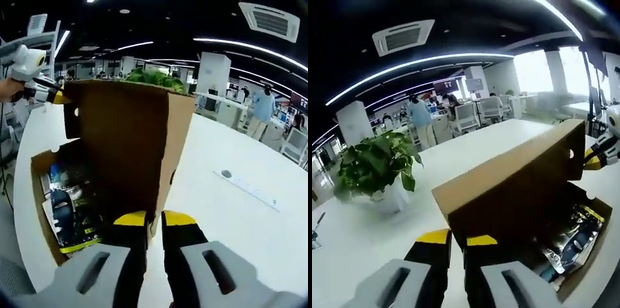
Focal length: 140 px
depth reading for the spot at (529,254) (m): 0.18
Euclidean distance the spot at (451,133) to the potted plant at (374,167) (m): 2.92
estimated depth of the potted plant at (374,167) (m): 0.30
